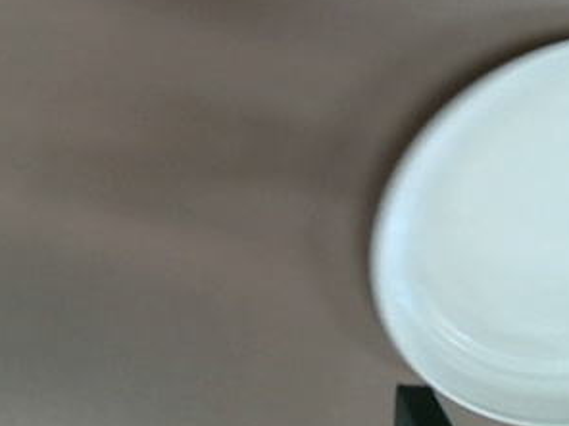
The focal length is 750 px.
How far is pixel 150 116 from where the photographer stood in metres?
0.327

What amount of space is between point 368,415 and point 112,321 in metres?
0.142

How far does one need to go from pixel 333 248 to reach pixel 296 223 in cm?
2.2

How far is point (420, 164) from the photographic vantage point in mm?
322

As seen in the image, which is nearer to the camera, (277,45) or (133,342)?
(277,45)

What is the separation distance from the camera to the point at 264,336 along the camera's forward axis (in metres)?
0.382

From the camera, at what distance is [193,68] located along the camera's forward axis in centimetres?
31.7

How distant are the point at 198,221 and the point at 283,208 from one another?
4.0 cm

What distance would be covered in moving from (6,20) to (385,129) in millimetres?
172

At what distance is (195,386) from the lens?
395mm

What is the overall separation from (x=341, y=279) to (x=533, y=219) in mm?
93

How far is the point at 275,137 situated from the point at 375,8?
0.234 ft

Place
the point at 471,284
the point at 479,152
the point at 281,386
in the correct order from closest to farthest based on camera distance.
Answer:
the point at 479,152 < the point at 471,284 < the point at 281,386

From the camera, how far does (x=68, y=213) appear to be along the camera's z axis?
1.141ft

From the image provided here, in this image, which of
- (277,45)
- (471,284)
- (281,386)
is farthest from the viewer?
(281,386)

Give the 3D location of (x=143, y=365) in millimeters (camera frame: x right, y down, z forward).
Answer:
(-73, 78, 389)

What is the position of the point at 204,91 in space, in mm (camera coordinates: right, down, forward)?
(-35, -54, 322)

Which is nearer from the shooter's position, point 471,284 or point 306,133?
point 306,133

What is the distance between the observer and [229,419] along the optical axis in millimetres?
406

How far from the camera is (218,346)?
384 millimetres

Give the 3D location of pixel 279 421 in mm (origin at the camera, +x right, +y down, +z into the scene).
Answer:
(-3, 109, 407)

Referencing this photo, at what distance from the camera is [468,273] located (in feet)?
1.192

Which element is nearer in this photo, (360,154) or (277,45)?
(277,45)
